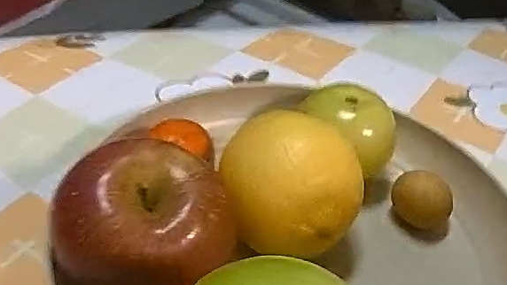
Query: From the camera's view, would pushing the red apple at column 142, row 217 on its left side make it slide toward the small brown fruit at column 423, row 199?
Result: Yes.
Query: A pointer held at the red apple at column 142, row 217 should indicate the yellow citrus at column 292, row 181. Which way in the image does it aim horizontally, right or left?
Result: Right.
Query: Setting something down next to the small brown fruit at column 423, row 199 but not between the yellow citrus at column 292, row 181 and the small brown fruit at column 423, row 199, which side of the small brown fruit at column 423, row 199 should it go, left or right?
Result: Right.
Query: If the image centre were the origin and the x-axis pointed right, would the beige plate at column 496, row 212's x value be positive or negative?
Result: Positive.
